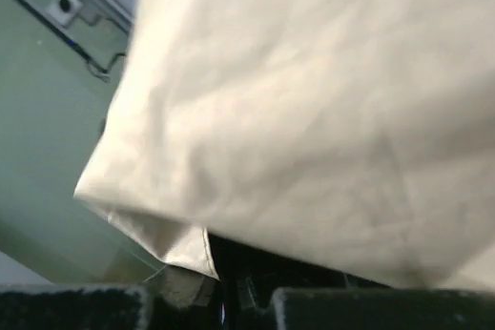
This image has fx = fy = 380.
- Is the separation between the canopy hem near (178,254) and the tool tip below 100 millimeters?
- Yes.
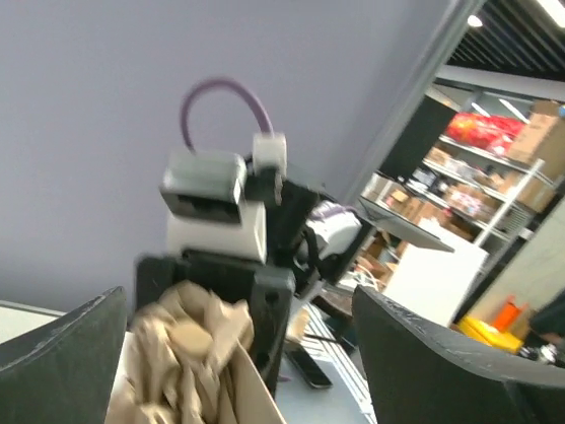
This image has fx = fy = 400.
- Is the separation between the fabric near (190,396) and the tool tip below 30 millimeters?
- No.
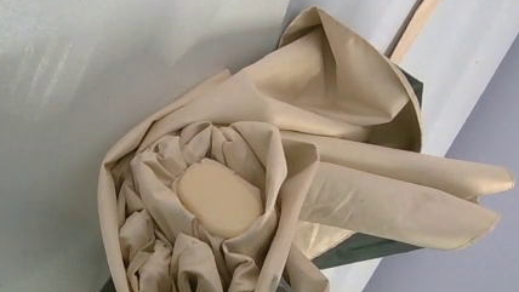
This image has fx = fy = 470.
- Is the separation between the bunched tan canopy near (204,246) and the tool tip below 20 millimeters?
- No.
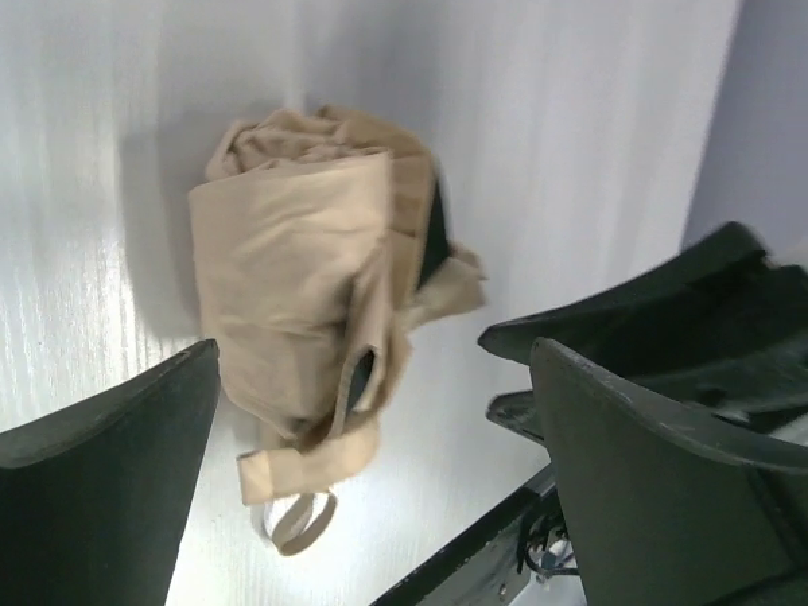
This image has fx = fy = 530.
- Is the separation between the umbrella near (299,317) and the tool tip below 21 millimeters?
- No.
